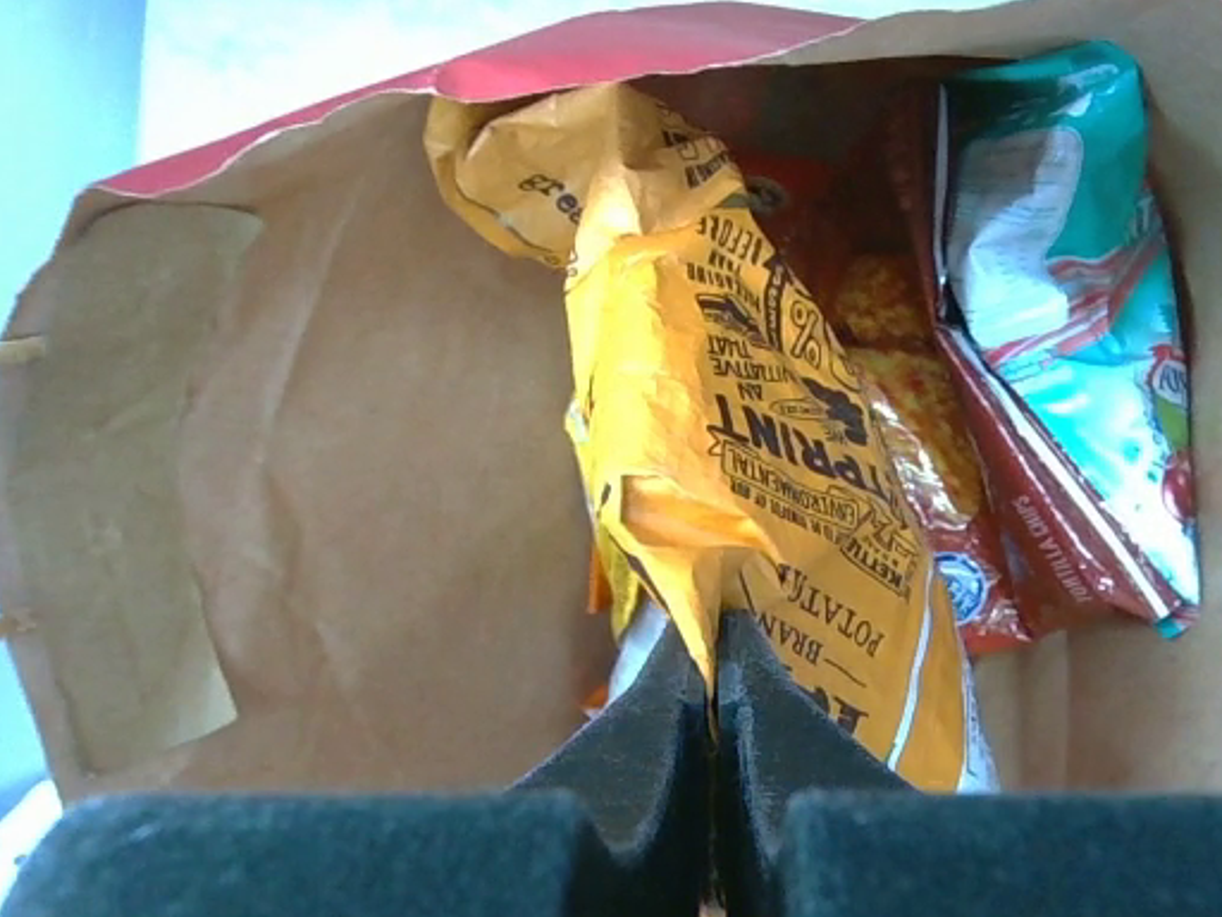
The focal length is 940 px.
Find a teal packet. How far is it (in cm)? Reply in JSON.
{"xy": [1075, 237], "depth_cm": 23.7}
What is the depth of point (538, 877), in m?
0.033
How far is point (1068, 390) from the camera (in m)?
0.242
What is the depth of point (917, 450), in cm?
29.9
